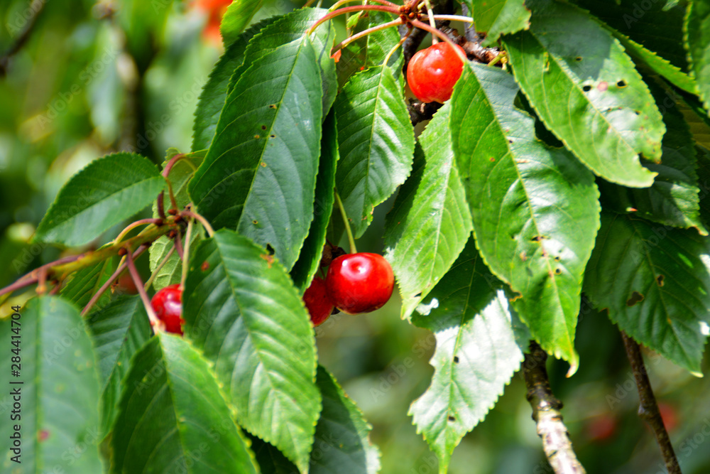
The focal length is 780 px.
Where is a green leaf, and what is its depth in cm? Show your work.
Location: (525, 205)
Edge pixels: (476, 64), (574, 369)
Span in pixels = √((574 - 476)² + (369 - 64)²) = 320 px
Real span ≈ 8.5 cm
Depth = focal length · real span / span in pixels = 780 · 8.5 / 320 = 20.7 cm
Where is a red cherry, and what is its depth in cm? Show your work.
Location: (360, 282)
Edge pixels: (327, 286), (394, 277)
Span in pixels = √((394 - 327)² + (286 - 277)²) = 68 px
Real span ≈ 2.0 cm
Depth = focal length · real span / span in pixels = 780 · 2.0 / 68 = 22.9 cm
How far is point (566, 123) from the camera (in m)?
0.205
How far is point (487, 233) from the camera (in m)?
0.203
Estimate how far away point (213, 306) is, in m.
0.199
